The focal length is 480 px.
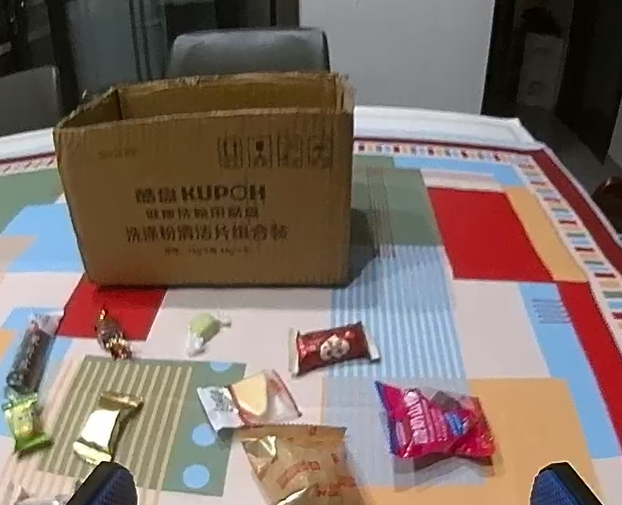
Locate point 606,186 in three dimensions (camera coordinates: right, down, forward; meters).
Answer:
(0.504, -0.131, 0.721)

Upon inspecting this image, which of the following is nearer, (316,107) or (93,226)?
(93,226)

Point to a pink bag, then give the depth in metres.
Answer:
[437,422], 0.262 metres

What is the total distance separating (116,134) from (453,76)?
4.459 ft

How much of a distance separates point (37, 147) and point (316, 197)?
2.219ft

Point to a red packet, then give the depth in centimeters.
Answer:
[332, 347], 33.3 centimeters

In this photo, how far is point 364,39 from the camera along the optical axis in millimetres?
1417

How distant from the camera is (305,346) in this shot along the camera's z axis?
0.34 m

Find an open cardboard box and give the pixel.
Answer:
(209, 190)

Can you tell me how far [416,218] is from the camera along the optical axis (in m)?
0.51

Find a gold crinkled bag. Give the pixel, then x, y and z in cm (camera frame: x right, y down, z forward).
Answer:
(312, 480), at (0.0, 11.4, 22.6)

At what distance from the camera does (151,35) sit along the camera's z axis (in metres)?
1.57

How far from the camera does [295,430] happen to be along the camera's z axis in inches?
10.45

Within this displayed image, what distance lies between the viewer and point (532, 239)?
478mm

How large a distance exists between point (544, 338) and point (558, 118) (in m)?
3.53

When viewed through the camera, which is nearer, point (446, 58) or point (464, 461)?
point (464, 461)

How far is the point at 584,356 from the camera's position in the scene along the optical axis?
0.34m

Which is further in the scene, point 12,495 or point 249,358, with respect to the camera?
point 249,358

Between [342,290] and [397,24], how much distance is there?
1.25 meters

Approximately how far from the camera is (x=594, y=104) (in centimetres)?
269.6

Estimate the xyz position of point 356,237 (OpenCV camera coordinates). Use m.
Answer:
(0.045, -0.015, 0.477)
